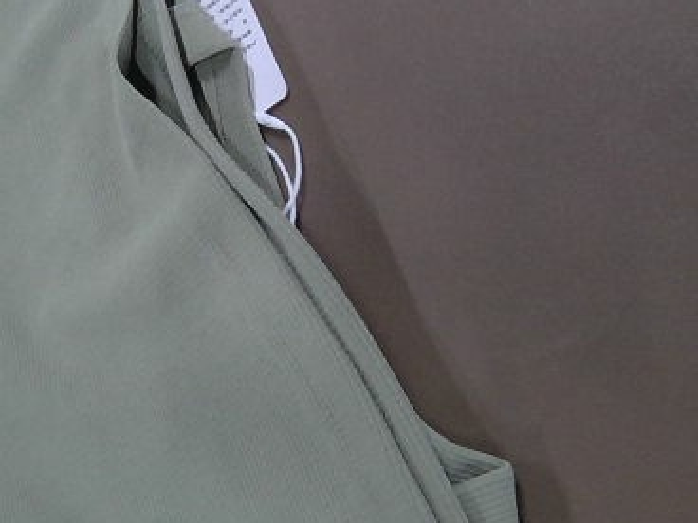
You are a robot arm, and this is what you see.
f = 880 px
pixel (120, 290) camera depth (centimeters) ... 30.7
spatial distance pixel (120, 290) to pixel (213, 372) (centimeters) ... 5.0
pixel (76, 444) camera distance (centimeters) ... 31.3
